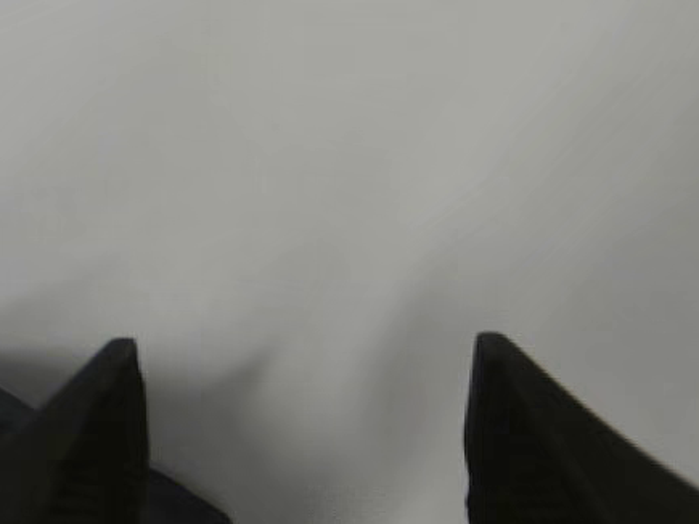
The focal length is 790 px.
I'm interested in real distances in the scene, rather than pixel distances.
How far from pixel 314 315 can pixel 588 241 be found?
10.7 cm

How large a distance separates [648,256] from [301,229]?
129 millimetres

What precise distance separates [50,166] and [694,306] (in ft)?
0.822

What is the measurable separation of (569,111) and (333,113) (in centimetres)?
9.2

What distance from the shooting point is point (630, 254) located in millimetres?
300

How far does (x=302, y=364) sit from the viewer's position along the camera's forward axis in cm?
29.8

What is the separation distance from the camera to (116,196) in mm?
307

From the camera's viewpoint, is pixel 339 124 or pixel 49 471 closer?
pixel 49 471

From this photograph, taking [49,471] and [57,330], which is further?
[57,330]

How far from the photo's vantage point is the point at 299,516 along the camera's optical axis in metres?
0.294

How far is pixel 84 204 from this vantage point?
30.7 centimetres

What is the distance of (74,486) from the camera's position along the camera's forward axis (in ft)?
0.284

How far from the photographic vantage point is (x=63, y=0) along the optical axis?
0.314 m

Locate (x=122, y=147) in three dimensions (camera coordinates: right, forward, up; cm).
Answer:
(-9.0, 30.8, 4.6)

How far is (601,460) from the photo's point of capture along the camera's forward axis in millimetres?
87

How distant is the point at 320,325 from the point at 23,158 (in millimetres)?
137

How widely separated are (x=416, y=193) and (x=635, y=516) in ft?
0.780

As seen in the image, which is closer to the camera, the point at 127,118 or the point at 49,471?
the point at 49,471

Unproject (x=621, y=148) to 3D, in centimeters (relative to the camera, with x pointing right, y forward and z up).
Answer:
(10.3, 30.6, 4.3)

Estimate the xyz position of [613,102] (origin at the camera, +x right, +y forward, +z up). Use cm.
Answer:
(10.2, 30.9, 6.2)

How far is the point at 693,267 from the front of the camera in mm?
298
